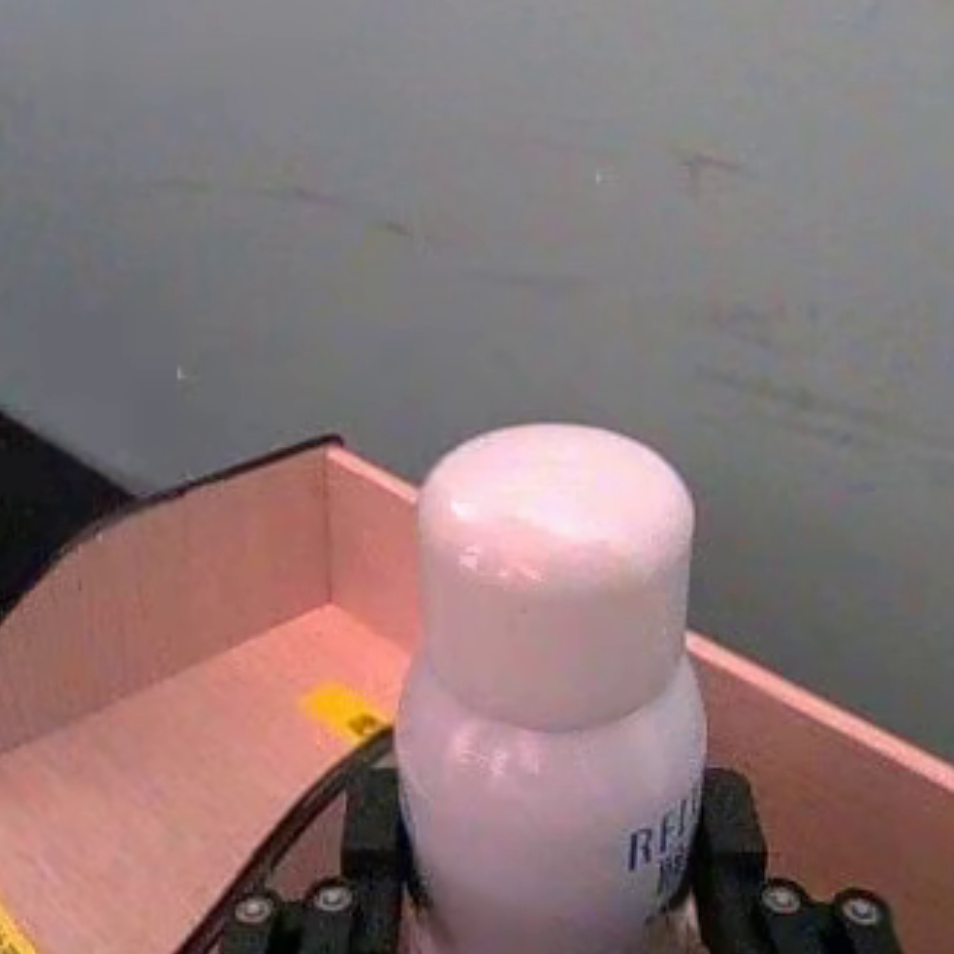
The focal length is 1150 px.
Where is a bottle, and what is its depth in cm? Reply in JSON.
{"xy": [559, 684], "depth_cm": 12.6}
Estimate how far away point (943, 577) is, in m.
0.308
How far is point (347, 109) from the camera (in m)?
0.405
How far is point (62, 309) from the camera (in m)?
0.605
